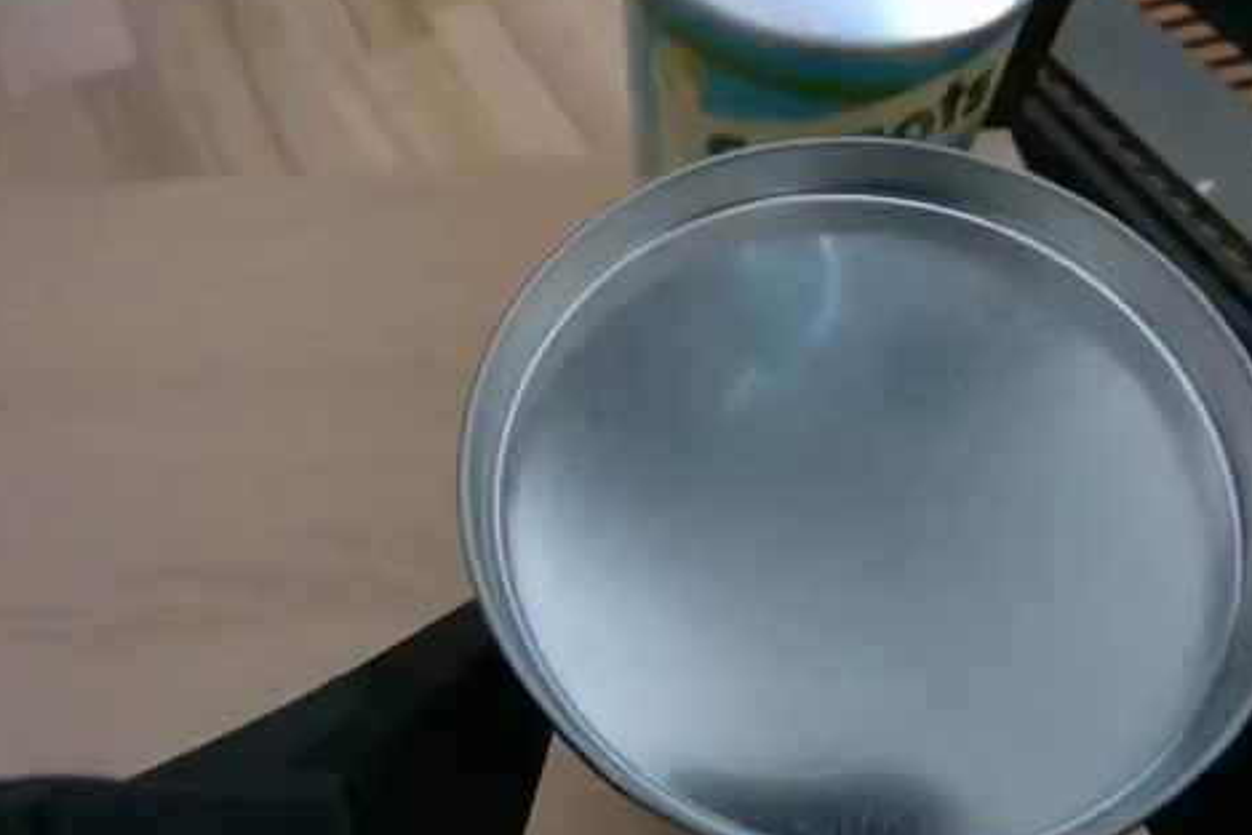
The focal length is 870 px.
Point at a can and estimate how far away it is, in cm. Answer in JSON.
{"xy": [788, 52], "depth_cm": 12.2}
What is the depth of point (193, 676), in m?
0.168
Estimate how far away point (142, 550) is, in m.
0.179
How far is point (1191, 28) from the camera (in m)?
1.662
